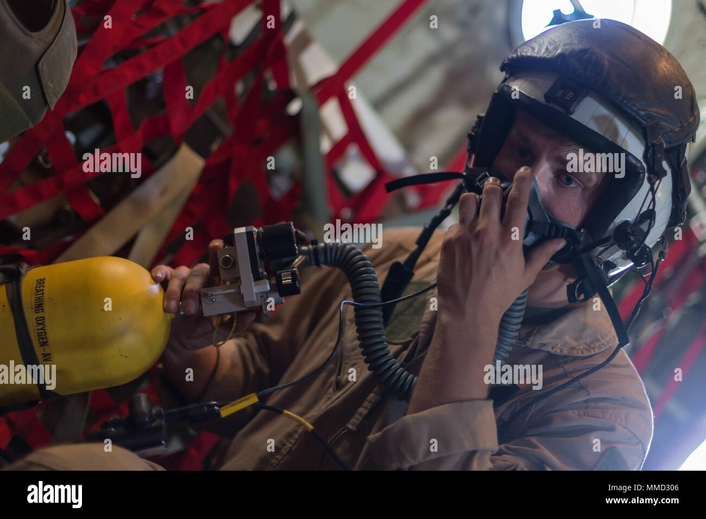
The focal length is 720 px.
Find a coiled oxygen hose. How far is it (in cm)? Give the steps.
Location: (373, 315)
Endpoints: (299, 251), (500, 359)
Apparent span = √((500 - 299)² + (359 - 251)²) = 228 px
Physical span ≈ 30.0 cm
Distance from the camera = focal length · physical span / apparent span = 720 · 30.0 / 228 = 94.7 cm
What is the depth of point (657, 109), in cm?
92.0
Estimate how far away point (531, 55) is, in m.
0.971
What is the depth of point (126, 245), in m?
1.221
